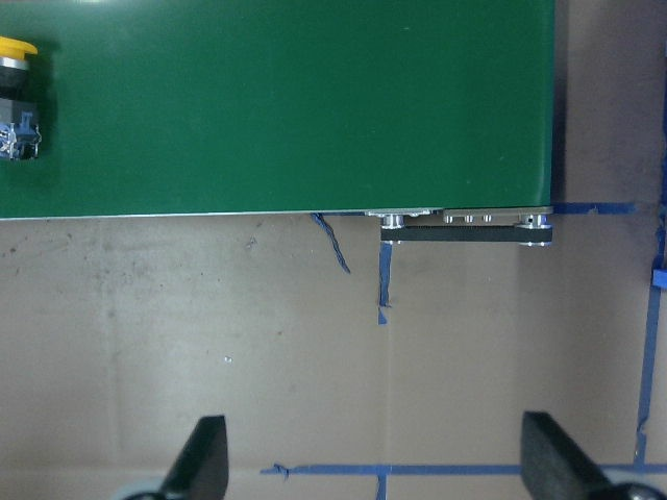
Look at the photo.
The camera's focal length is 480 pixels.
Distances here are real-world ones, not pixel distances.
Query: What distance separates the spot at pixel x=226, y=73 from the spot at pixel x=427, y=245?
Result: 214 millimetres
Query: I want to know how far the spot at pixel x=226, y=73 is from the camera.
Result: 339 millimetres
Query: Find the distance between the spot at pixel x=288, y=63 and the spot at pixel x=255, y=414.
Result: 305 millimetres
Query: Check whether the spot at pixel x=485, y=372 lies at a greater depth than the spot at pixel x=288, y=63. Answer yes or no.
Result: yes
